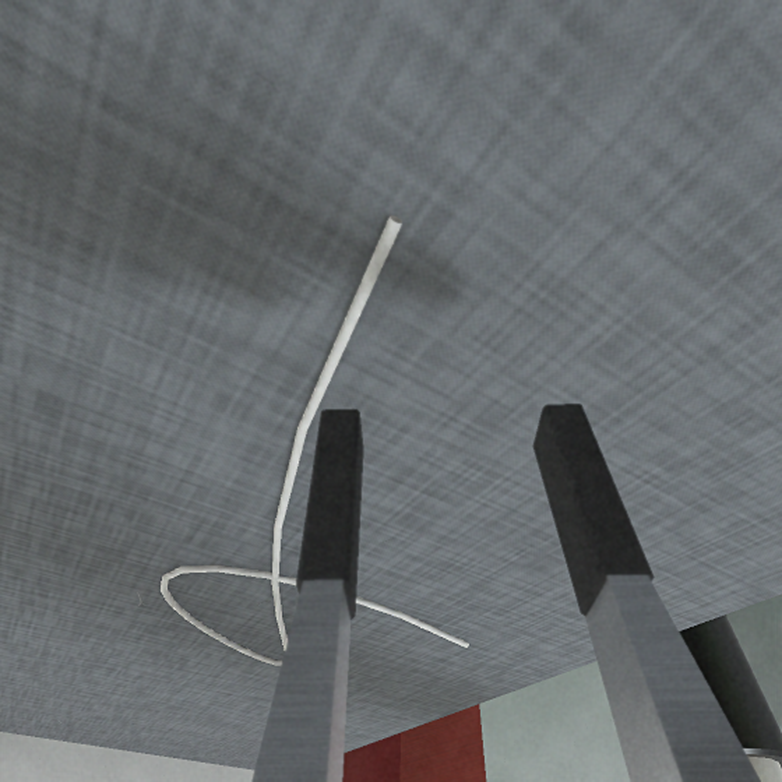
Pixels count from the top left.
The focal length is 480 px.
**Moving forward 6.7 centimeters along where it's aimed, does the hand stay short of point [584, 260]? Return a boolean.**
false

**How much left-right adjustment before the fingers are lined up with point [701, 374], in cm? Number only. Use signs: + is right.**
8.1

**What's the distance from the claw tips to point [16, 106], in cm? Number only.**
11.2

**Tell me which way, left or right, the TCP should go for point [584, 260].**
right

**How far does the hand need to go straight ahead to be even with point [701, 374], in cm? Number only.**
4.1

